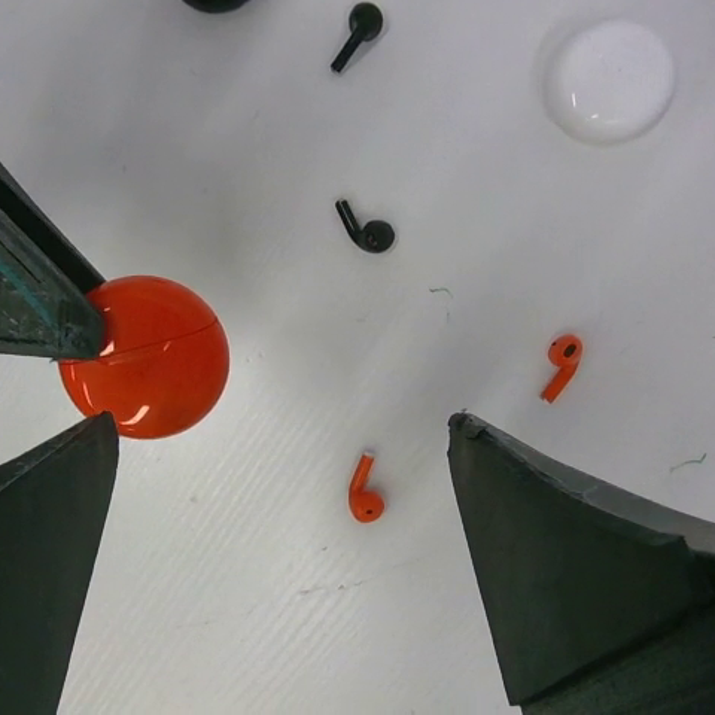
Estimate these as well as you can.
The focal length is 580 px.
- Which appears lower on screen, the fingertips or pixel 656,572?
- Pixel 656,572.
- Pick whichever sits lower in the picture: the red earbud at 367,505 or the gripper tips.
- The red earbud at 367,505.
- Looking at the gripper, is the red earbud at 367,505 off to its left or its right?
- Right.
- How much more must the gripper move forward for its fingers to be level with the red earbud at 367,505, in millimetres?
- Approximately 38 millimeters.
